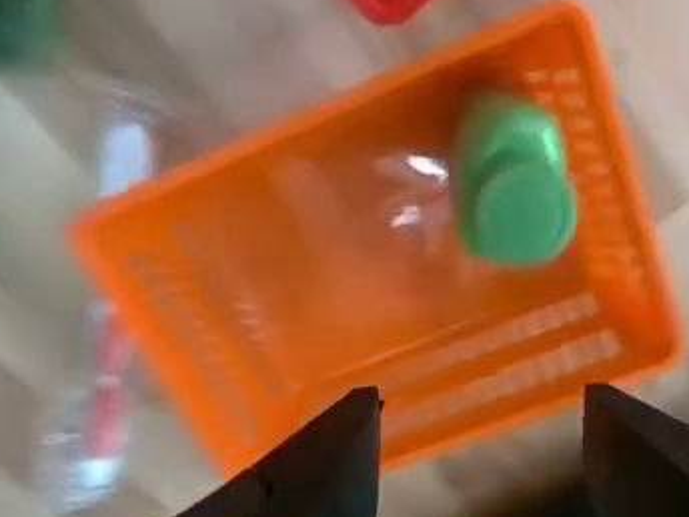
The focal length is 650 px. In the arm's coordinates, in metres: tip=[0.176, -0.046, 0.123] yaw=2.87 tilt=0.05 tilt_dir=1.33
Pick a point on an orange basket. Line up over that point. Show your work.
Orange basket: at (481, 363)
Spot straight below the gripper: (458, 203)
Error right in the image ≈ 0.008 m
Error up in the image ≈ -0.056 m
Image right, in the arm's axes = (cos(yaw), sin(yaw)) = (cos(2.87), sin(2.87)) = (-0.963, 0.268)
Image up, in the arm's axes = (-sin(yaw), cos(yaw)) = (-0.268, -0.963)
Move = error right · image right + error up · image up = 0.008 · (-0.963, 0.268) + (-0.056) · (-0.268, -0.963) = (0.007, 0.056) m
New position = tip + move = (0.176, -0.046) + (0.007, 0.056) = (0.183, 0.010) m
Distance to move = √(0.007² + 0.056²) = 0.056 m
Lined up already (within 0.02 m)? 0.056 ≥ 0.02, so no
